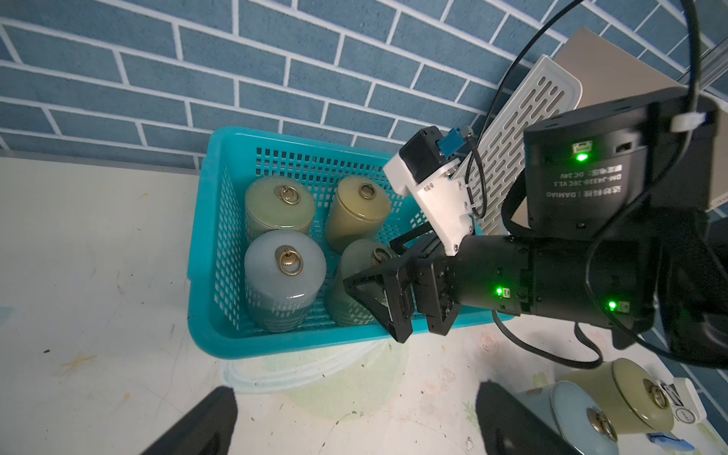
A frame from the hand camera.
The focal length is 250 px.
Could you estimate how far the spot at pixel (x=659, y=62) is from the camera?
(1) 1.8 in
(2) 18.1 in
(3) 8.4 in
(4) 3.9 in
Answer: (2)
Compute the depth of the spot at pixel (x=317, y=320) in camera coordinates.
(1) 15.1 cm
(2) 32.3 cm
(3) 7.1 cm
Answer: (2)
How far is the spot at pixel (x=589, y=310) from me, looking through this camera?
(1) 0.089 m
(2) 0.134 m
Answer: (2)
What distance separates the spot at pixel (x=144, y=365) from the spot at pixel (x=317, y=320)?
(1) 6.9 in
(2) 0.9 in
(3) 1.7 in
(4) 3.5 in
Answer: (1)
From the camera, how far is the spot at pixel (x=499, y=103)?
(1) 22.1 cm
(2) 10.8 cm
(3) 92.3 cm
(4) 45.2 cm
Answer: (4)
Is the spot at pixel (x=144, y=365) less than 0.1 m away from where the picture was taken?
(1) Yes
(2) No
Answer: (2)
